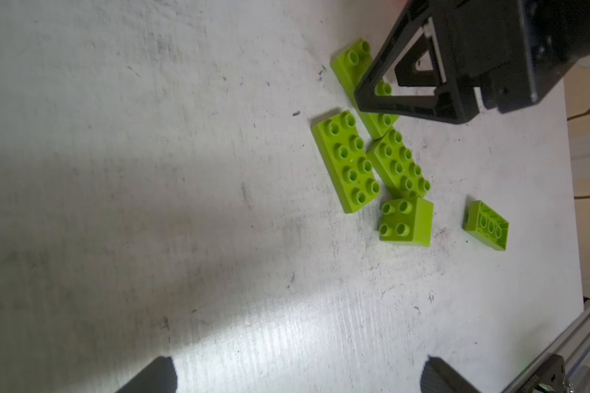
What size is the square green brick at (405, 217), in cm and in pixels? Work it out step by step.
Real size ≈ 3.2 cm
Opposite edges: (403, 244), (408, 197)
Apparent size = √((408 − 403)² + (244 − 197)²) = 47 px
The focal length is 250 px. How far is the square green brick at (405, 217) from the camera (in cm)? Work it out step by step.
Depth = focal length × real size / apparent size = 250 × 3.2 / 47 = 17.0 cm
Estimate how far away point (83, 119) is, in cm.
11.7
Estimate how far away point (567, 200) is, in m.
0.408
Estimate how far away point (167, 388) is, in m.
0.091
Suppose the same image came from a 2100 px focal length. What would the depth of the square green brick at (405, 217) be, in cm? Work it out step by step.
Depth = focal length × real size / apparent size = 2100 × 3.2 / 47 = 143.0 cm
